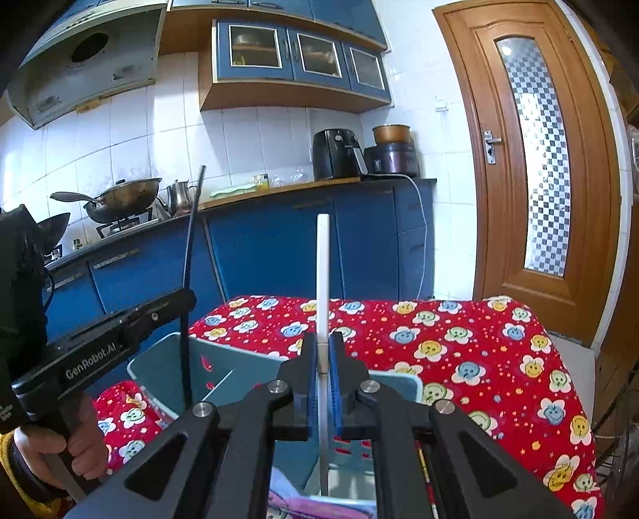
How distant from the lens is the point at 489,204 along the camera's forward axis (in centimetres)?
103.3

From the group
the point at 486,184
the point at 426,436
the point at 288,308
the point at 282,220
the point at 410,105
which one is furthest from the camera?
the point at 410,105

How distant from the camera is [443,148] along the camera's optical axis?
1124 millimetres

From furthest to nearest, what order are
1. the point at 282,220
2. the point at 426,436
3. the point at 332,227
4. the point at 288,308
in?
the point at 332,227 > the point at 282,220 > the point at 288,308 > the point at 426,436

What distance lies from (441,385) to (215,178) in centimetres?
121.2

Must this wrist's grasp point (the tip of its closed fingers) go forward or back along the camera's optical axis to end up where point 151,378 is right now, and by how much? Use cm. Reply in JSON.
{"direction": "forward", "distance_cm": 2.0}

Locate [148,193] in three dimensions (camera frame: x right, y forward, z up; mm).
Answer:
(-596, 660, 292)

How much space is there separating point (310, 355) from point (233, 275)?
672 mm

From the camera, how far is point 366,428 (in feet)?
0.21

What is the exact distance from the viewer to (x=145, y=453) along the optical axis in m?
0.04

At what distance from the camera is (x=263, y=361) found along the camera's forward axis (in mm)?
145

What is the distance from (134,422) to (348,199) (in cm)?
93.5

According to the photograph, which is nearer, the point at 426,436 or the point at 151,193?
the point at 426,436

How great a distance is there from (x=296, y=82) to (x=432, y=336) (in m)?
1.16

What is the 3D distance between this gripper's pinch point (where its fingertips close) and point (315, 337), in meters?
0.02

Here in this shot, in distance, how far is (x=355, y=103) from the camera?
4.055 ft

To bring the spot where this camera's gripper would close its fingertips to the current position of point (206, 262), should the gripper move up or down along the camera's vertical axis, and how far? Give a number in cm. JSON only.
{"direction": "up", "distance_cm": 8.2}

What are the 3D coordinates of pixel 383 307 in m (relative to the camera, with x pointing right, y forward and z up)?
(0.102, 0.382, -0.048)

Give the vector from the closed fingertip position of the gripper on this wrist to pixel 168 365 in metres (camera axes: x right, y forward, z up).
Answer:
(-0.128, 0.038, -0.037)

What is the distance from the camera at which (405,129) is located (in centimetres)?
114.0

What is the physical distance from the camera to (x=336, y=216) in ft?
2.99

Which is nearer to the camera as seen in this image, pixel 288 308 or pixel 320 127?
pixel 288 308

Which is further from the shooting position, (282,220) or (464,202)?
(464,202)

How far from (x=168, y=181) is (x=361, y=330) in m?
1.10

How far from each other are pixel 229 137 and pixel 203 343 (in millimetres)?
1217

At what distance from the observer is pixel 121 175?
0.77 meters

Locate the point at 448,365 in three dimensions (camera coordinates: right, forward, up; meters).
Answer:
(0.143, 0.233, -0.098)
